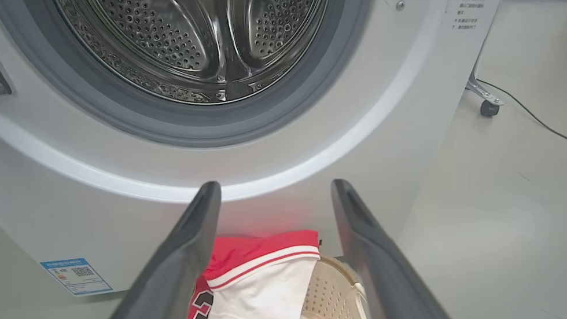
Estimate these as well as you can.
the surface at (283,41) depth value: 31.2 cm.
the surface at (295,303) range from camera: 36.6 cm.
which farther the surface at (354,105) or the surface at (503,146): The surface at (503,146).
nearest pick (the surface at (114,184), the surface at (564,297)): The surface at (114,184).
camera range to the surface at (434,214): 63.5 cm.
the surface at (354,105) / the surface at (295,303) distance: 25.8 cm.
